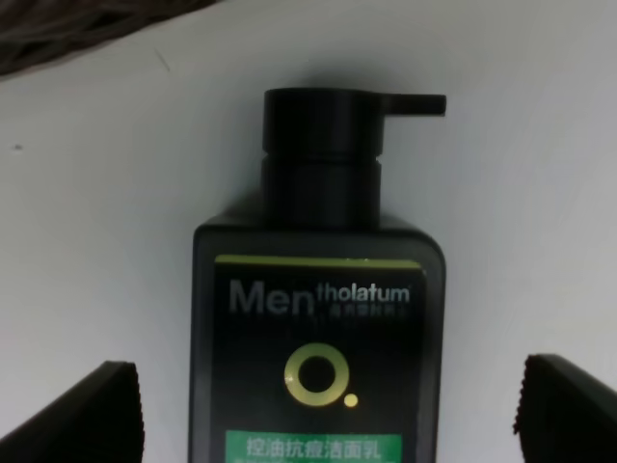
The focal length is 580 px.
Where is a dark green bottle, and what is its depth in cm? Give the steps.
Location: (315, 342)
Opposite edges: (194, 274), (444, 279)
Apparent size = sqrt((444 - 194)**2 + (279 - 274)**2) = 250 px
Physical size ~ 6.0 cm
Depth = focal length * physical size / apparent size = 580 * 6.0 / 250 = 13.9 cm
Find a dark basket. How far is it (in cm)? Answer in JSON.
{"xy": [41, 31], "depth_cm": 15.1}
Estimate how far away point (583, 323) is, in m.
0.182
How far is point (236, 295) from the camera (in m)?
0.140
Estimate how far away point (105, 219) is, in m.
0.175
